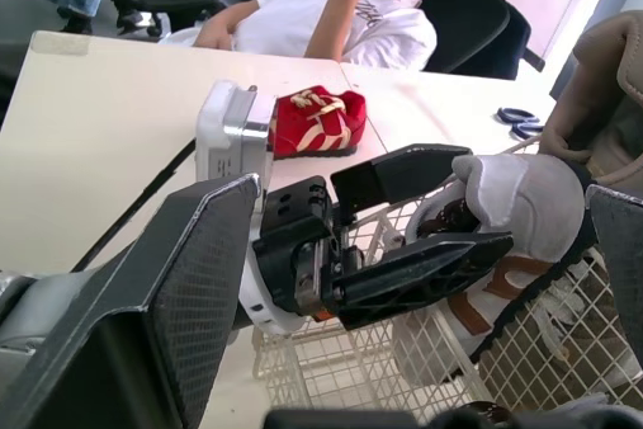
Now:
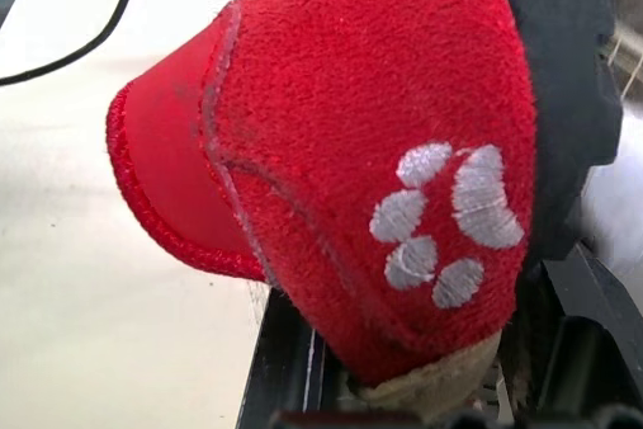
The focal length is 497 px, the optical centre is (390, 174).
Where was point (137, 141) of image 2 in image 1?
out of view
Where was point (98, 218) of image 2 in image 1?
hidden
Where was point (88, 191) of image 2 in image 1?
hidden
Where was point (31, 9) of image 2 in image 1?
[35, 84]
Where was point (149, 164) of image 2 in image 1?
out of view
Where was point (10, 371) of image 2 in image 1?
out of view
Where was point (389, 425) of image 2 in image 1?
on the gripper
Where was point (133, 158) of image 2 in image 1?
out of view
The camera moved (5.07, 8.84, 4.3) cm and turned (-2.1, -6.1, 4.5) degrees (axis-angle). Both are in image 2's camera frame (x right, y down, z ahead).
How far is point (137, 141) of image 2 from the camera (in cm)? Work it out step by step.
Match in image 1: out of view, so can't triangulate
Estimated depth ≈ 6.4 cm
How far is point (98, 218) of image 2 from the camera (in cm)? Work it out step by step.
Match in image 1: hidden, so can't triangulate
Estimated depth ≈ 31.8 cm
